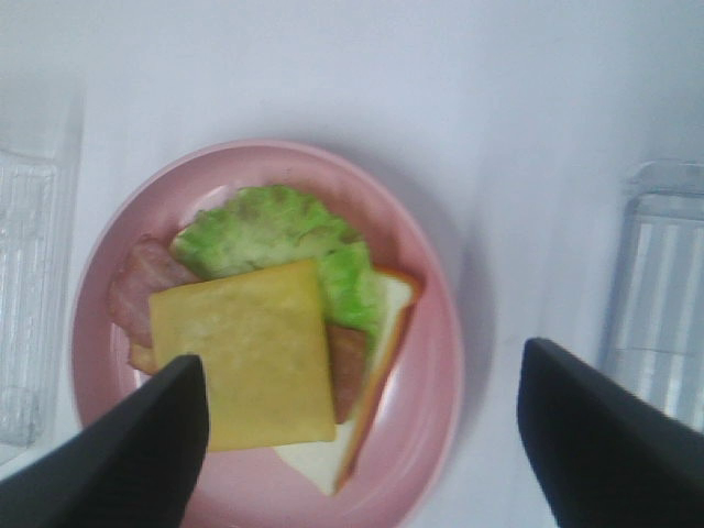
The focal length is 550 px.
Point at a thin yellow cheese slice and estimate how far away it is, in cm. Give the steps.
Location: (253, 325)
Edges: (231, 277), (252, 447)
Size in pixels = sqrt((252 - 231)**2 + (447 - 277)**2) = 171 px
Real size ~ 7.9 cm
Depth = focal length * real size / size in pixels = 550 * 7.9 / 171 = 25.4 cm
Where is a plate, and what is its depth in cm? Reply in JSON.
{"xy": [248, 488], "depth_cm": 29.0}
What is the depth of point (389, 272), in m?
0.25
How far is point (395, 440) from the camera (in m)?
0.27
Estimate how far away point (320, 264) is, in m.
0.25
